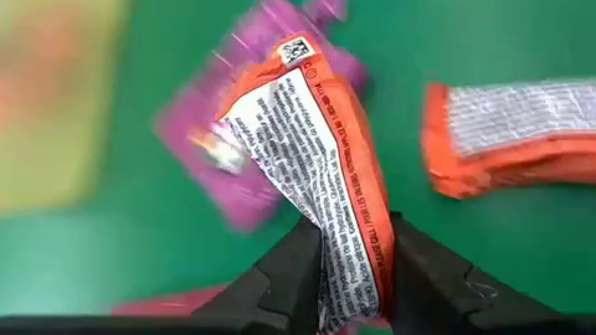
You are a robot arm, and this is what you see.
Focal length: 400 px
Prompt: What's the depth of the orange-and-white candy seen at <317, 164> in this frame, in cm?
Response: 9.6

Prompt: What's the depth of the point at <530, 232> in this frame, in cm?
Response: 13.2

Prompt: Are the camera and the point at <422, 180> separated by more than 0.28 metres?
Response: nope

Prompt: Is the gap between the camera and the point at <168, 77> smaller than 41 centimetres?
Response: yep

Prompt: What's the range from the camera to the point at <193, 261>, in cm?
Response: 17.3

